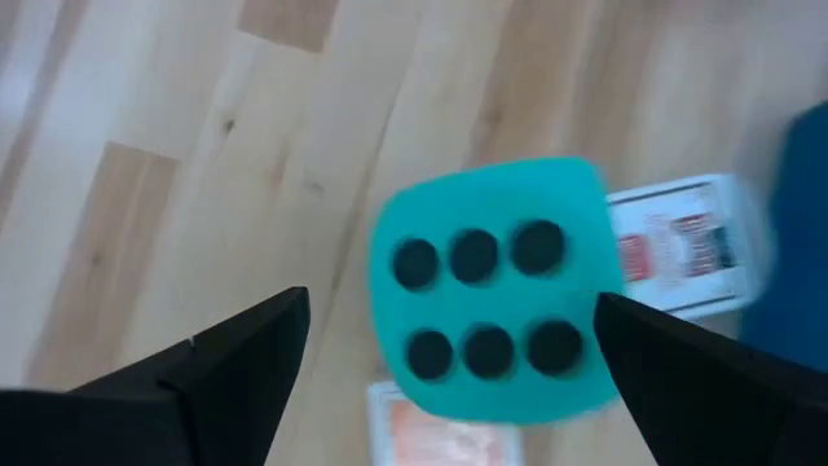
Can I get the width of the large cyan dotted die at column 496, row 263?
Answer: The large cyan dotted die at column 496, row 263 has a width of 7.3 cm.
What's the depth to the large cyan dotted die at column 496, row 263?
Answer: Seen from the camera, the large cyan dotted die at column 496, row 263 lies at a depth of 12.1 cm.
